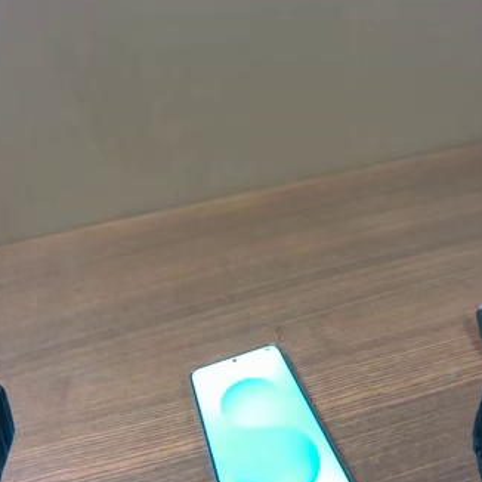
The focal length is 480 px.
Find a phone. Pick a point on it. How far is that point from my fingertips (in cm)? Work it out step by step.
Where the fingertips would meet: at (246, 409), depth ≈ 9.5 cm
Phone: at (274, 457), depth ≈ 27.6 cm
Ahead = object depth - fingertip depth = 27.6 - 9.5 = 18.1 cm
Right of the fingertips ≈ 1.4 cm
Down from the fingertips ≈ 9.2 cm
Distance = √(ahead² + right² + down²) = √(18.1² + 1.4² + 9.2²) = 20.4 cm
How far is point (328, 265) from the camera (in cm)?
45.5
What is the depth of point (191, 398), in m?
0.334
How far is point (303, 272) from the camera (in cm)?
45.1
